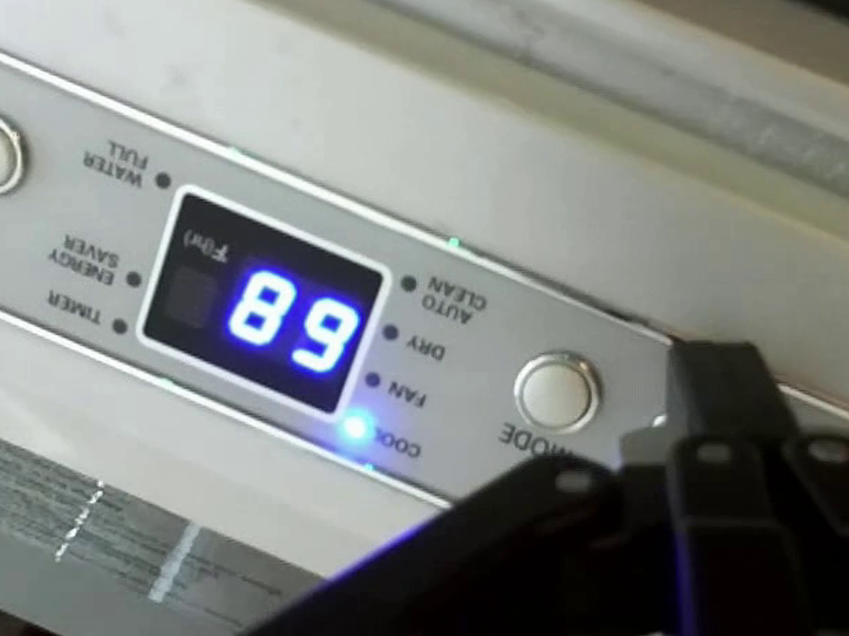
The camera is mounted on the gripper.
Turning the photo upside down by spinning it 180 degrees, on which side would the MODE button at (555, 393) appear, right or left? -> Left
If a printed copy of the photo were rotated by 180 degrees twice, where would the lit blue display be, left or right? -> Left
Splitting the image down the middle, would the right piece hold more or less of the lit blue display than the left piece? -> Less
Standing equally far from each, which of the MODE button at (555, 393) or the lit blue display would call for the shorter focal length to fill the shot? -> The lit blue display
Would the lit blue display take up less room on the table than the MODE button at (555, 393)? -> No
